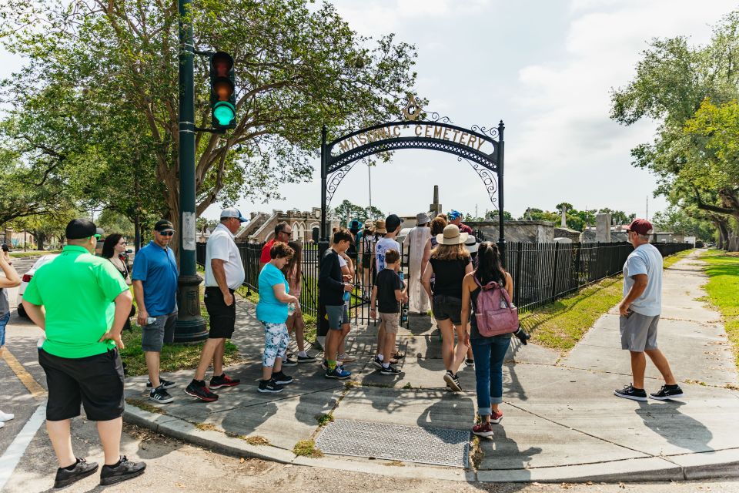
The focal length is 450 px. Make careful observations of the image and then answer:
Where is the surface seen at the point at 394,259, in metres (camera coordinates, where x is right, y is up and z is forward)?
(0.32, -0.16, 5.70)

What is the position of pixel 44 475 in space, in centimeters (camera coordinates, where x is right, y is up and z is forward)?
(-244, -172, 337)

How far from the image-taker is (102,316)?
3.24 m

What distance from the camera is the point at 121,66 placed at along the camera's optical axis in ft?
28.9

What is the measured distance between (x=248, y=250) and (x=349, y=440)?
36.4ft

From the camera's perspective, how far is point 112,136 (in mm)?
10969

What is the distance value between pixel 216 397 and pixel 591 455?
360 centimetres

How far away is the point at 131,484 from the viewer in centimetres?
327

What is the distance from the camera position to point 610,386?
527cm

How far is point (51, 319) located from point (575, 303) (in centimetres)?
1053

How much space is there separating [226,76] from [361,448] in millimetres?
5034

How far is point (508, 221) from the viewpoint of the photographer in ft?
41.8

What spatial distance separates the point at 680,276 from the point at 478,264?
66.7ft

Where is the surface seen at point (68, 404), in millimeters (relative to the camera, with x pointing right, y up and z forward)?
(-2175, -1139, 3254)

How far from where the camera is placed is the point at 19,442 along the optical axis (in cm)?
389

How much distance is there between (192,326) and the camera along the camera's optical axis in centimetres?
695

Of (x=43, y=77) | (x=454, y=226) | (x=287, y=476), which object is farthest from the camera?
(x=43, y=77)

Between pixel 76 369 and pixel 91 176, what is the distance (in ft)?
53.7

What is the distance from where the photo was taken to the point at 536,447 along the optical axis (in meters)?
3.81

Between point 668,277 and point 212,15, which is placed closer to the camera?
point 212,15

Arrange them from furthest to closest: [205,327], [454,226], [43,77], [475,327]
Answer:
[43,77], [205,327], [454,226], [475,327]

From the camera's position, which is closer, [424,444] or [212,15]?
[424,444]

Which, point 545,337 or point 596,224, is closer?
point 545,337
